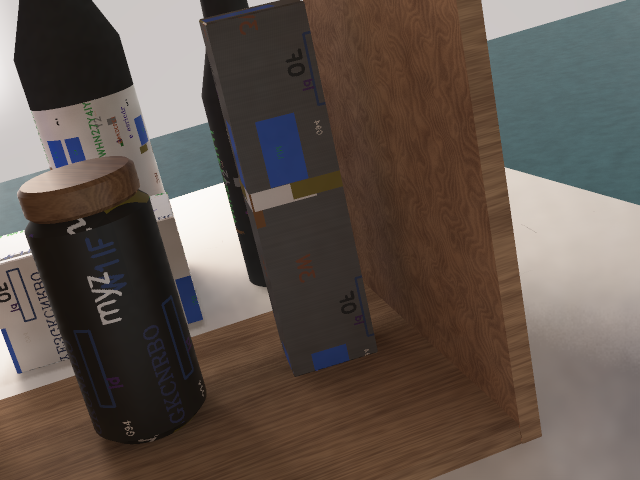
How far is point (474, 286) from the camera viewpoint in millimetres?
368

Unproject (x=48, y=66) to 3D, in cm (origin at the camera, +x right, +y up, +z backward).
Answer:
(-18.4, 11.8, -56.9)

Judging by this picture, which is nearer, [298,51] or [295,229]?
[298,51]

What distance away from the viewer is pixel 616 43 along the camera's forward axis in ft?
15.348

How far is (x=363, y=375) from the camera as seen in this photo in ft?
1.422

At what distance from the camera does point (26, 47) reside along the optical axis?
22.51 inches

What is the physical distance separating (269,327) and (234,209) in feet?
0.361

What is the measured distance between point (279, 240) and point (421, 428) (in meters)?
0.116

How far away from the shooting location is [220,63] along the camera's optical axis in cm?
38.9

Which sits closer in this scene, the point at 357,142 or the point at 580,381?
the point at 580,381

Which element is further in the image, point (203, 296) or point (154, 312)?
point (203, 296)

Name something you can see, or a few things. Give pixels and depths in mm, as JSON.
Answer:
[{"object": "jar", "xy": [113, 298], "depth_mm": 384}]

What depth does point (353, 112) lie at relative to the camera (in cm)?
45.8

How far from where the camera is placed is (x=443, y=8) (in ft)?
1.034

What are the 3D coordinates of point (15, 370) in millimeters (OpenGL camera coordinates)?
(-202, -86, -555)

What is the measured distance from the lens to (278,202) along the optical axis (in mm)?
415

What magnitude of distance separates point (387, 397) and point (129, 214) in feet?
0.497

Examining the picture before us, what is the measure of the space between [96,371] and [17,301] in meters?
0.163
